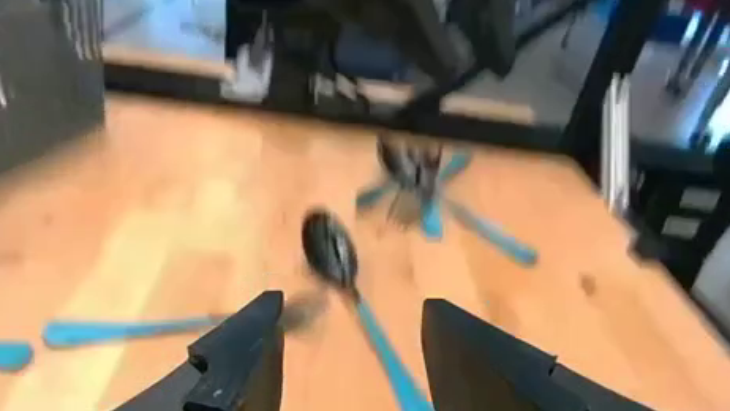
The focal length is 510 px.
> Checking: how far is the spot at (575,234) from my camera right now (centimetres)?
Estimated at 49.9 cm.
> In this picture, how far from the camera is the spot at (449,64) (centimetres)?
The spot at (449,64) sits about 21.0 cm away.
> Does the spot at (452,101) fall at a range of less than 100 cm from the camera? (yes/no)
Yes
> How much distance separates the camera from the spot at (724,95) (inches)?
Its depth is about 138.1 in.
